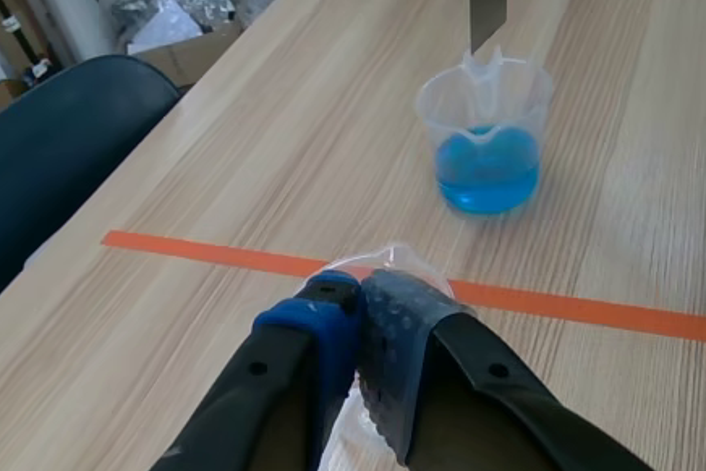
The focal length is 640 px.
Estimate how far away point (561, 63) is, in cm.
60.7
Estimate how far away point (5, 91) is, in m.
2.158
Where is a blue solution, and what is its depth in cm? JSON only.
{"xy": [489, 177], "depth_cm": 45.5}
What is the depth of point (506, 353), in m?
0.081
